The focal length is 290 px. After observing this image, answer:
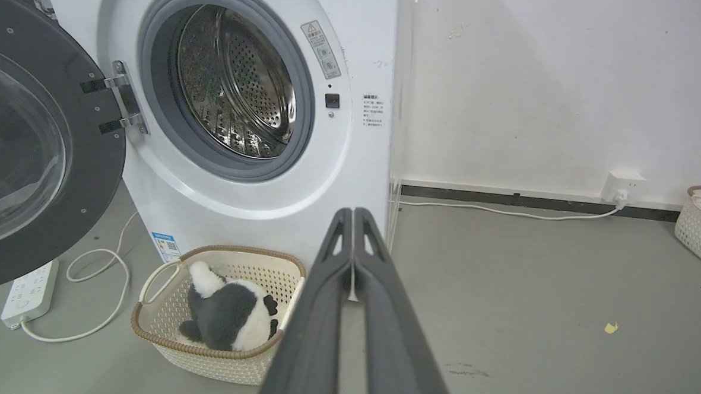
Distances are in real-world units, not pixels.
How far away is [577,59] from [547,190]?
15.96 inches

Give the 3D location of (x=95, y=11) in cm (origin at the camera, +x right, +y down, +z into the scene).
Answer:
(-43.2, -31.4, 46.3)

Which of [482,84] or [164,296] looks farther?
[482,84]

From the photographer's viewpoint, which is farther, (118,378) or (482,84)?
(482,84)

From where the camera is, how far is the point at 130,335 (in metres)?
0.64

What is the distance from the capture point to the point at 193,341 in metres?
0.60

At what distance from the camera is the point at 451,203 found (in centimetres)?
107.2

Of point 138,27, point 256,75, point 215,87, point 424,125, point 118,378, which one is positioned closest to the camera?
point 138,27

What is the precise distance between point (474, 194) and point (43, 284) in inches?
52.65

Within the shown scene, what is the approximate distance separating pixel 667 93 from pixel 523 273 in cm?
62.9

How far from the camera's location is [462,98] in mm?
890

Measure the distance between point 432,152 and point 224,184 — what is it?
2.243 ft

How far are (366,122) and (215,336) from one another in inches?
18.81

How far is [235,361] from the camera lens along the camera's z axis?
467 millimetres

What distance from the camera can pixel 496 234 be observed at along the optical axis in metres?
0.91

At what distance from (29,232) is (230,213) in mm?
334

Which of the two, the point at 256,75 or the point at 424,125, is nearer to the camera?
the point at 256,75

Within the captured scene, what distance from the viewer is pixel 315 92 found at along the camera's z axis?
18.23 inches

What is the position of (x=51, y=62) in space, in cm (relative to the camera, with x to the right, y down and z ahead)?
(-47.2, -21.3, 42.8)

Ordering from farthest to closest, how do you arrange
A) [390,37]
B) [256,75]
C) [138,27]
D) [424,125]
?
[424,125]
[256,75]
[138,27]
[390,37]

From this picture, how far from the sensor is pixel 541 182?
964mm

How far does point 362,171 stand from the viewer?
491 millimetres

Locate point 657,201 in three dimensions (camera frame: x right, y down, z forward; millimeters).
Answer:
(984, 14, 901)
